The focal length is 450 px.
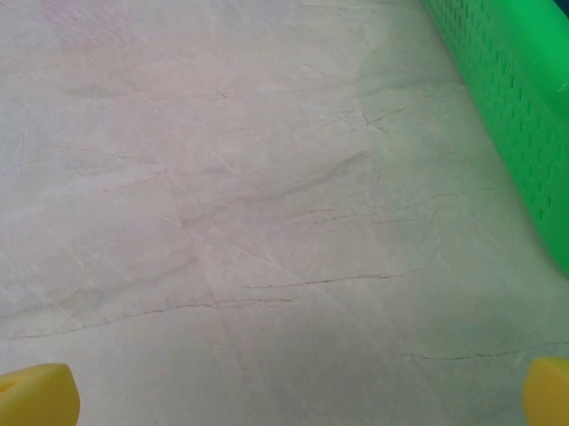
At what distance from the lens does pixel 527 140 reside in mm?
162

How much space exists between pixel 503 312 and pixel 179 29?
277 millimetres

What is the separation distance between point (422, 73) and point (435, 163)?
0.238 ft

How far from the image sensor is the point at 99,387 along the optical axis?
161 mm

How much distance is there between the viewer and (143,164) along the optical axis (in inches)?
9.20

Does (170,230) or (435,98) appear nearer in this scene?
(170,230)

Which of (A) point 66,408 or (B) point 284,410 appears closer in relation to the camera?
(A) point 66,408

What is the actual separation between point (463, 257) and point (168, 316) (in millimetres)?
120

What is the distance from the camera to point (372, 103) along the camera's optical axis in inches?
9.61

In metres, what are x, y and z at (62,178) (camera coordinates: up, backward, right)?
(0.018, -0.234, -0.116)

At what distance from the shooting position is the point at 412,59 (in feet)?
0.869

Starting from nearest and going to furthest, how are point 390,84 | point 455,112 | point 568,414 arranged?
point 568,414 < point 455,112 < point 390,84

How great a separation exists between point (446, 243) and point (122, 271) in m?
0.137

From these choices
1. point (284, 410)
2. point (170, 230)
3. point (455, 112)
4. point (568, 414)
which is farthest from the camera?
point (455, 112)

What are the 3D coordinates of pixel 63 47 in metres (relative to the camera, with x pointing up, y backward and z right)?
(0.119, -0.321, -0.158)

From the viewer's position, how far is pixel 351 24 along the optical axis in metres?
0.298

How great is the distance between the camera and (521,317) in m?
0.160

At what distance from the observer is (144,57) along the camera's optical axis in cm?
30.0

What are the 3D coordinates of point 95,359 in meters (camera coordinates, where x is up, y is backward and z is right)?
(-0.055, -0.168, -0.071)

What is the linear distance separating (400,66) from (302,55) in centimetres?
6.1

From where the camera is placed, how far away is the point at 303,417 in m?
0.147

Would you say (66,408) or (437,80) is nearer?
(66,408)

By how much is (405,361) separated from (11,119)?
0.862 feet
